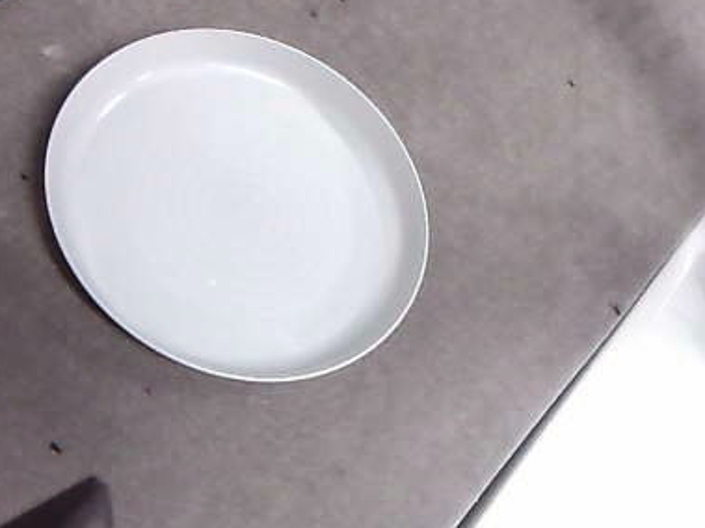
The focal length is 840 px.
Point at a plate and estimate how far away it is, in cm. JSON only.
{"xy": [237, 203], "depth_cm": 42.0}
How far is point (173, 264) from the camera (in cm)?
39.3
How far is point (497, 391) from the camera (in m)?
0.457
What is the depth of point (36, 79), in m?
0.399
